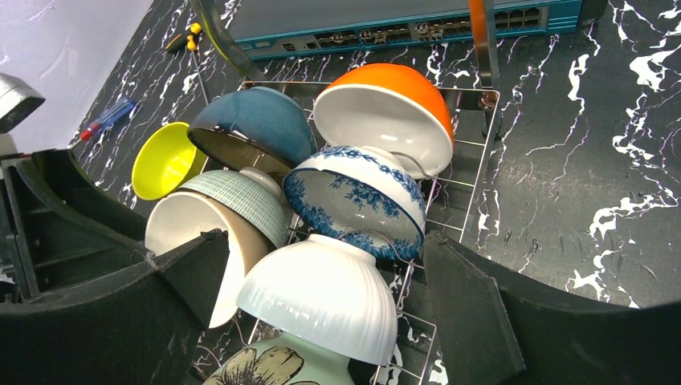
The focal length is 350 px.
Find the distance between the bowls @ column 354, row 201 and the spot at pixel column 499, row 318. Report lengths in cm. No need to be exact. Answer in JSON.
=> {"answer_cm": 25}
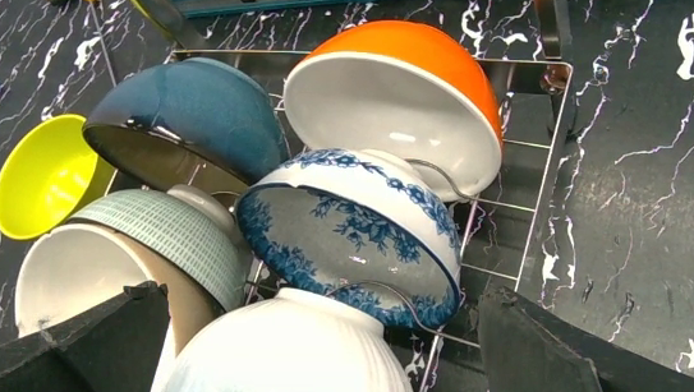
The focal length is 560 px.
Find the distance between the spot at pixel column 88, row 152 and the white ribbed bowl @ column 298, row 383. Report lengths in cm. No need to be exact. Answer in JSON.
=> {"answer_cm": 37}
